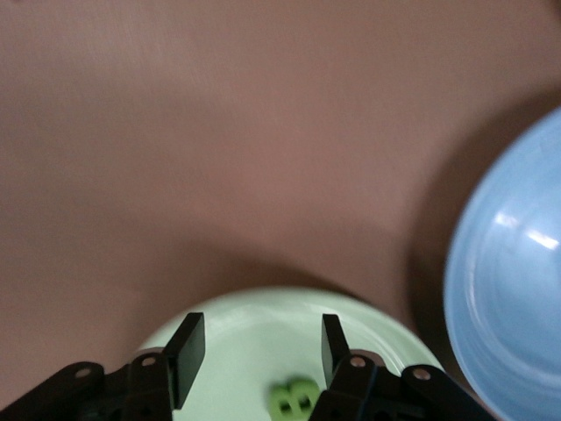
**Tell me how far into the scene the surface at (373,59) sits, measured from the camera. Tell me briefly.**
The depth of the surface at (373,59) is 176mm.

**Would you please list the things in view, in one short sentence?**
A pale green plate, a small bright green object on it, a blue dish, black gripper fingers and a brownish-pink surface are in view.

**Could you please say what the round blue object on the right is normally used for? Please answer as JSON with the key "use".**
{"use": "holding or serving food"}

**More than 400mm between the camera and the surface at (152,251)? Answer yes or no.**
no

**What is the distance between the camera and the green letter at pixel (293,399)? Answer in a sentence.**
The camera is separated from the green letter at pixel (293,399) by 195mm.

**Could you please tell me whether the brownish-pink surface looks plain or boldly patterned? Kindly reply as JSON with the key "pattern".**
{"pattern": "plain"}

